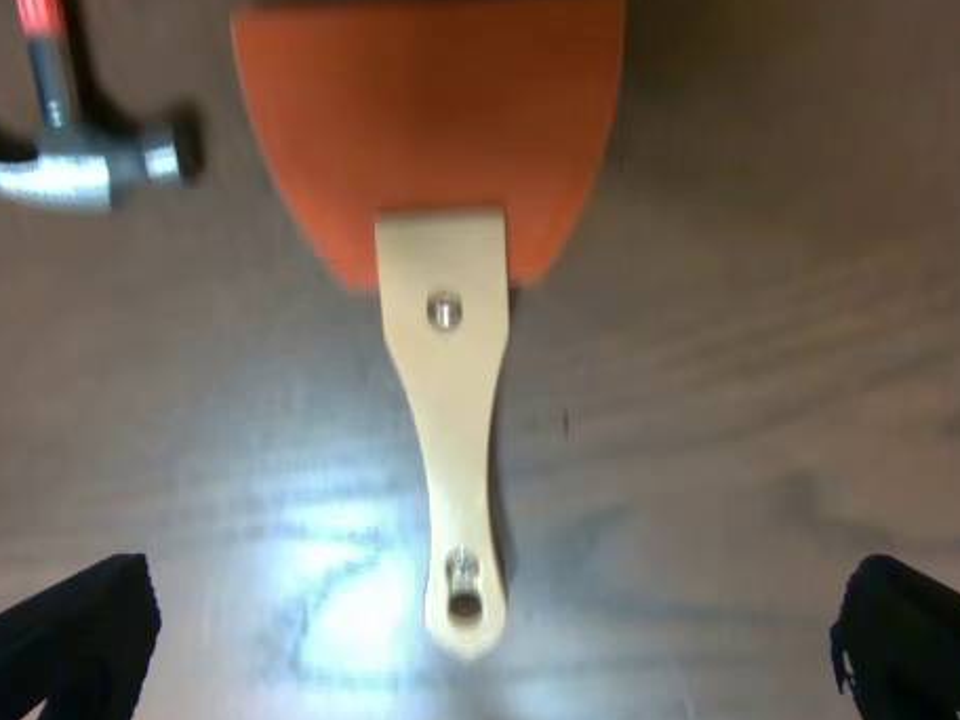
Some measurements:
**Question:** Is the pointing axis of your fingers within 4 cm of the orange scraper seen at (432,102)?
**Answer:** No.

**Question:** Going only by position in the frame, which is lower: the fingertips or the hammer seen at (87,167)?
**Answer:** The fingertips.

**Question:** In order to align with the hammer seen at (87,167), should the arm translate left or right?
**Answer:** Left.

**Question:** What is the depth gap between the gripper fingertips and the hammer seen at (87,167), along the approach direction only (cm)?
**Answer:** 10.7 cm.

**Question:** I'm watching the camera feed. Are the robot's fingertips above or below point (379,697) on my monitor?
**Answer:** Above.

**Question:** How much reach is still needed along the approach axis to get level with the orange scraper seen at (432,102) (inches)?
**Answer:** 4.3 in.

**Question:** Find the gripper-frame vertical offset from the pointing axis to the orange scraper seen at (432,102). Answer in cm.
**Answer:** Up 6.0 cm.

